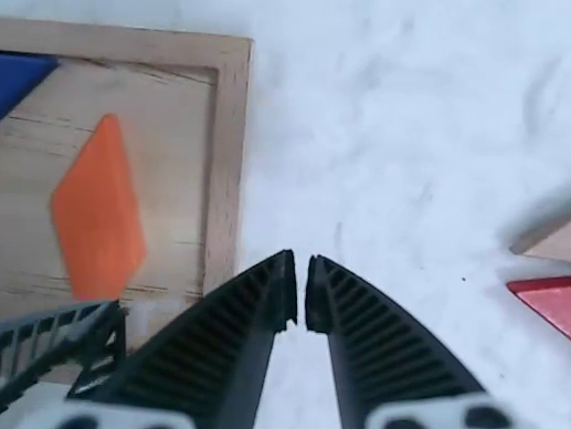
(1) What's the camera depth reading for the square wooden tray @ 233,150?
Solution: roughly 16.0 cm
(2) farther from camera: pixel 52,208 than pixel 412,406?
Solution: yes
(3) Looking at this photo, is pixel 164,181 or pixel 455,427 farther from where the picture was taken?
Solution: pixel 164,181
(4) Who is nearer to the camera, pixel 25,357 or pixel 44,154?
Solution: pixel 25,357
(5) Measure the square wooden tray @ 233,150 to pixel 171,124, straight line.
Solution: roughly 2.1 cm
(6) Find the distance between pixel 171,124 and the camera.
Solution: roughly 16.0 cm
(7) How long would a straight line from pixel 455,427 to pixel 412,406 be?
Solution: roughly 0.7 cm
